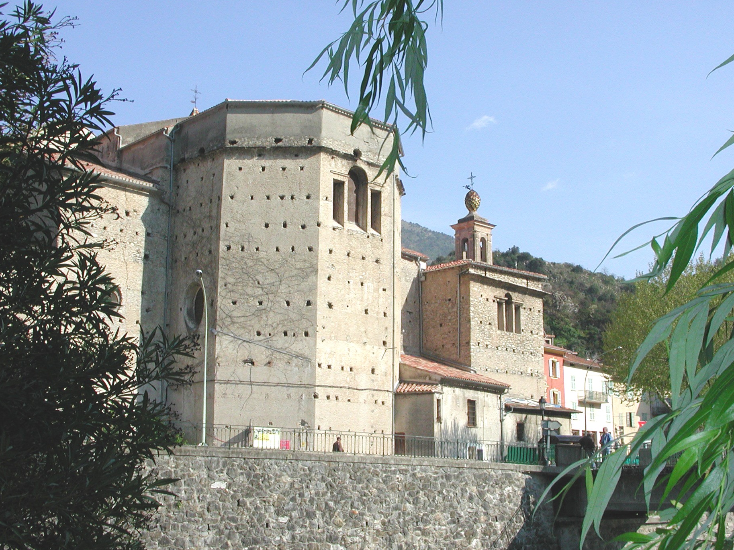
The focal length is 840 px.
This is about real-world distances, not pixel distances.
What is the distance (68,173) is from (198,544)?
422 inches

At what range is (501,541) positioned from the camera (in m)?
22.5

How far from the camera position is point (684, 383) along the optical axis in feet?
46.9

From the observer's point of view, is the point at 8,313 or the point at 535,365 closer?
the point at 8,313

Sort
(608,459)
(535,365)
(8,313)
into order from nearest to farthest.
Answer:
(608,459)
(8,313)
(535,365)

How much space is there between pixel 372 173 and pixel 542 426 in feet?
32.3

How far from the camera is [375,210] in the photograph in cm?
2725

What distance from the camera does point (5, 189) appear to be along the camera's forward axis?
886cm

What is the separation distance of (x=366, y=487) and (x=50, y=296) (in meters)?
13.2

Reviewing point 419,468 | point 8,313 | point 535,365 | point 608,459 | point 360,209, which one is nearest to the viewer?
point 608,459

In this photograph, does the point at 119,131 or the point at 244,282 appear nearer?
the point at 244,282

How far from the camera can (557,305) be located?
77984 millimetres

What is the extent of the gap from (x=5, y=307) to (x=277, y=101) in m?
18.1

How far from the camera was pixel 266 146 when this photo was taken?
84.1ft

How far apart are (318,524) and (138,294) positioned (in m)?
9.79

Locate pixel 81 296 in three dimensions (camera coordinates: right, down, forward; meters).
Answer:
(-3.05, 0.23, 9.05)

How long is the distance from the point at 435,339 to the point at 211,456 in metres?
15.8

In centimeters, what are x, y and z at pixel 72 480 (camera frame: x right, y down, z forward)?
(-275, 192, 794)

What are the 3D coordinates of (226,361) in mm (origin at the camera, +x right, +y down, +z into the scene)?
(-4019, 2474, 24130)

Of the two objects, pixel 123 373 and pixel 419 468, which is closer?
pixel 123 373

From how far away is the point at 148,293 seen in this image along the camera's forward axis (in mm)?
25883

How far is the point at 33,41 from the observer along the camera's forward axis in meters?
9.93

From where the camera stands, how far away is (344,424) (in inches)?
962
